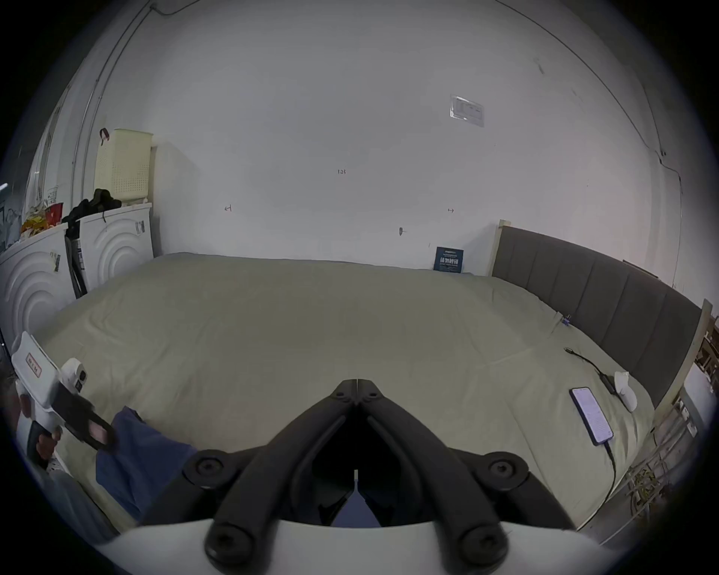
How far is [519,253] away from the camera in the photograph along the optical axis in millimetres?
857

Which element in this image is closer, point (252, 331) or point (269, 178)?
point (252, 331)

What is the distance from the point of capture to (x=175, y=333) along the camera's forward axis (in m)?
0.37

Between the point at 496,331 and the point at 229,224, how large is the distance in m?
1.34

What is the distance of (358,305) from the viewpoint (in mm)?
616

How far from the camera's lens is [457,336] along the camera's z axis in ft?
1.60

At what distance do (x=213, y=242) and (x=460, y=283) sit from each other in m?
1.37

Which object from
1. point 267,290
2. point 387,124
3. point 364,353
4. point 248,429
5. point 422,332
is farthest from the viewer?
point 387,124

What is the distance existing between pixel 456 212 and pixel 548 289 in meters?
0.64

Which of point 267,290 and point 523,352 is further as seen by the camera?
point 267,290

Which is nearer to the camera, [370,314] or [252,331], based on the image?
[252,331]

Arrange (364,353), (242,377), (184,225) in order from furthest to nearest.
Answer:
1. (184,225)
2. (364,353)
3. (242,377)

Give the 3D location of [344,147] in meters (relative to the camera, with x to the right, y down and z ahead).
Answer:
(-0.076, -0.714, 0.930)

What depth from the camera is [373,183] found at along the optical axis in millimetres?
1003

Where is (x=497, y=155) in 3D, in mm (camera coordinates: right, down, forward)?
(816, -788, 925)

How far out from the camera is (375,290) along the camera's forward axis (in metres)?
0.74

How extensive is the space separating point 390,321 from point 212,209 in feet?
3.89

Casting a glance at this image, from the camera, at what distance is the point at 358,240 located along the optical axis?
1106 mm

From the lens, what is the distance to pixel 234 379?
30.2cm

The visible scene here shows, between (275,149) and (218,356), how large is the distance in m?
1.05

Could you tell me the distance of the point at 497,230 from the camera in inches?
41.72

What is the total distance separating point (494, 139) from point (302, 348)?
1440 millimetres

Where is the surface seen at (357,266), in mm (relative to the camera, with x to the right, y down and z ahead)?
(-12, -104, 1013)
